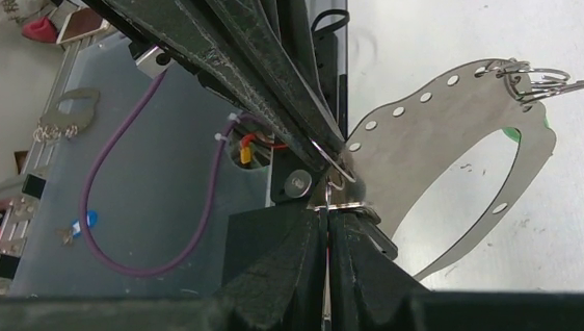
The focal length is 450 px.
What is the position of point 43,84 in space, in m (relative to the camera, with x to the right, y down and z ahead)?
(-1.284, -0.418, 2.462)

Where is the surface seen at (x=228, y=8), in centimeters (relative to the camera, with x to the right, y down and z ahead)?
(-1.8, -4.4, 12.9)

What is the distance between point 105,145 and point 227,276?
32.9 cm

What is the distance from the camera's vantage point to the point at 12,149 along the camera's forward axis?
2275mm

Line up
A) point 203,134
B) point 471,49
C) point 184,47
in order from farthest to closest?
point 203,134 → point 471,49 → point 184,47

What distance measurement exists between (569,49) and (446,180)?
0.491 feet

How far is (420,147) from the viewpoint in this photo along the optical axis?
14.9 cm

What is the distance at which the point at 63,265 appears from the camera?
1.981ft

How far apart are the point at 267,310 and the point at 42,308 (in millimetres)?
40

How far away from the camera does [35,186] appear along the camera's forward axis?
71.6 centimetres

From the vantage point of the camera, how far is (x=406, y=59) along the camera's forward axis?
44.1 cm

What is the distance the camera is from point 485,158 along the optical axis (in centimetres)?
35.2

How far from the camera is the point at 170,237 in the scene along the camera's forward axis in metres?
0.52

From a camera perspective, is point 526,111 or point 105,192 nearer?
point 526,111

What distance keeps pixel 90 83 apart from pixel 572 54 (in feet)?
2.34

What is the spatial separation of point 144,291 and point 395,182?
1.378 ft

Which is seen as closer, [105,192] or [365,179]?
[365,179]

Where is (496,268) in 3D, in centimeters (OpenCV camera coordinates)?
(14.8, 7.4, 31.4)

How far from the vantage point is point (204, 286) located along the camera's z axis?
457 mm

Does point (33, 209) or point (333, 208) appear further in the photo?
point (33, 209)

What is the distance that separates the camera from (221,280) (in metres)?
0.45

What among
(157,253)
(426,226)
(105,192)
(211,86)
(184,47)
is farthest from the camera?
(105,192)

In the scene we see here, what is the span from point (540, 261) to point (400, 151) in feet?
0.70
